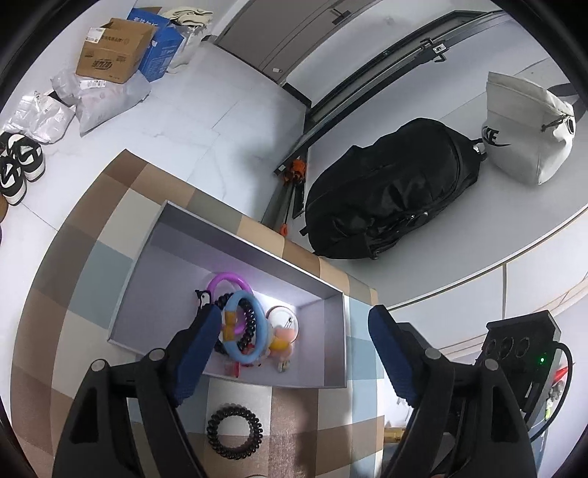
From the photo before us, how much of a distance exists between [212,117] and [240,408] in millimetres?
1203

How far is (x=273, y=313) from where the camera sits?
22.6 cm

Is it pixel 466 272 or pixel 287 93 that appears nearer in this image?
pixel 466 272

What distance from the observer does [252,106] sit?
127.4 centimetres

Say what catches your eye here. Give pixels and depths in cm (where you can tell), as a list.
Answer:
- checkered tablecloth [74,265]
- grey box [233,239]: 16.1 cm

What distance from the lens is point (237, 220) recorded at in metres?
0.25

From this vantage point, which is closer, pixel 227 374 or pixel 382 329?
pixel 382 329

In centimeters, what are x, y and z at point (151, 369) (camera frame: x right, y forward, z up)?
(-4.9, 5.9, -4.1)

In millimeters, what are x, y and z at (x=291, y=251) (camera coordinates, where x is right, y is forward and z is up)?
(-2, 290, -1)

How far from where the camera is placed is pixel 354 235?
49.2 centimetres

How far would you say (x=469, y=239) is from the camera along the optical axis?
36.5 centimetres

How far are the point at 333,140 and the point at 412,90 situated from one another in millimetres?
514

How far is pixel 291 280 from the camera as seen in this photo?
20.4cm

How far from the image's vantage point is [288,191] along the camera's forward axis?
104.1 cm

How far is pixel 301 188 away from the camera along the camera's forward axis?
1112 mm

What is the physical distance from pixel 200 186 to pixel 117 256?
68.8cm

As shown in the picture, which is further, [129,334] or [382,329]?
[129,334]

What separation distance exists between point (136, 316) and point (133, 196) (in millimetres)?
110
